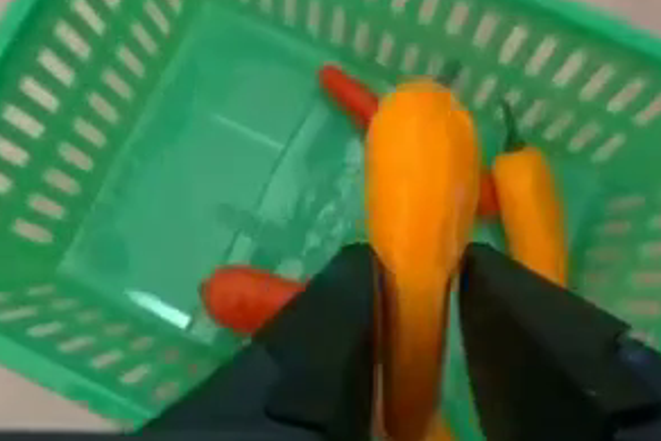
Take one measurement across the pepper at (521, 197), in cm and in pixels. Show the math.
Real size: about 1.5 cm
Edges: (500, 201), (556, 191)
Apparent size = sqrt((556 - 500)^2 + (201 - 191)^2) = 57 px
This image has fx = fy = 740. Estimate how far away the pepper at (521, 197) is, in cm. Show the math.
Distance = focal length * real size / apparent size = 740 * 1.5 / 57 = 19.5 cm
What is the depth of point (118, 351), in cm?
15.4
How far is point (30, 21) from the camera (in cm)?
15.1
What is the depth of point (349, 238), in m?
0.194
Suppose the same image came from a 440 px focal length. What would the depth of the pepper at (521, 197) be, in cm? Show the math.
Distance = focal length * real size / apparent size = 440 * 1.5 / 57 = 11.6 cm
